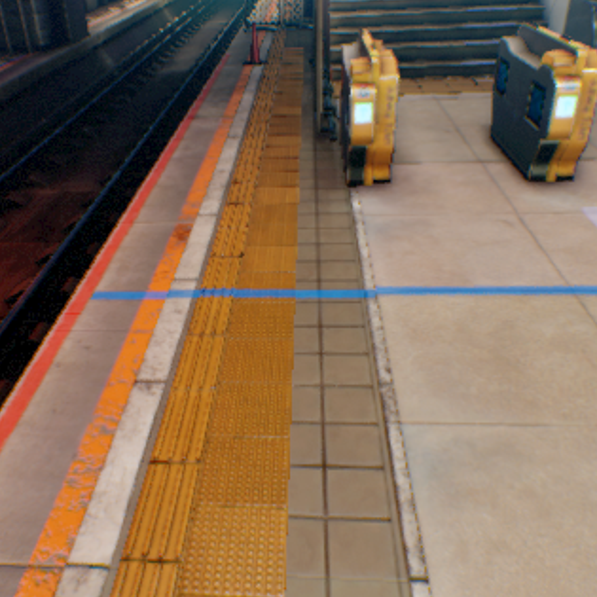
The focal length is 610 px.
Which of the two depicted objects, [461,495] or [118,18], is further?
[118,18]

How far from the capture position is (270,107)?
1004 centimetres

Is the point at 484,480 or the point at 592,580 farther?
the point at 484,480

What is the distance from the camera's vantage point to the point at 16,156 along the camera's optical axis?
40.2ft

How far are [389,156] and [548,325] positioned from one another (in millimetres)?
2870

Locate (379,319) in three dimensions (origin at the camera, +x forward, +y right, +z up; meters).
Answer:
(4.71, 0.60, -0.15)

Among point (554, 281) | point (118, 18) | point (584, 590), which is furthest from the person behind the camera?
point (118, 18)

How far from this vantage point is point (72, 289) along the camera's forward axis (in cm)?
729

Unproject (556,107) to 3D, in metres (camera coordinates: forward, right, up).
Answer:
(6.22, 2.53, 1.91)

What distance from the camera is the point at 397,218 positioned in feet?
20.3

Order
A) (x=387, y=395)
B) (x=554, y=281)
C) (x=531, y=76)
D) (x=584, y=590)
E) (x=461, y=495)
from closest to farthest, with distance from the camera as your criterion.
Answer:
(x=584, y=590)
(x=461, y=495)
(x=387, y=395)
(x=554, y=281)
(x=531, y=76)

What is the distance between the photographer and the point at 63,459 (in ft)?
11.5

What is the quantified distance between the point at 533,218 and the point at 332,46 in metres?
7.05

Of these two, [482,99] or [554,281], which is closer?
[554,281]

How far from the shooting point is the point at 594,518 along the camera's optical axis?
317 cm

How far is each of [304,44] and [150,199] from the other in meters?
9.98

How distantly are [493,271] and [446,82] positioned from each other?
6914 millimetres

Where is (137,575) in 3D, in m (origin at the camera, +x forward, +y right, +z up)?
(2.85, -0.77, -1.31)

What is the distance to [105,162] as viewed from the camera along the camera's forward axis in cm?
1169

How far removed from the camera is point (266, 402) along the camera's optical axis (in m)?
3.90

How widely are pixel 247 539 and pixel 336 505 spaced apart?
0.51 m

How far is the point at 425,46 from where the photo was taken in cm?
1138

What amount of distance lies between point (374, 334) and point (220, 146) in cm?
484
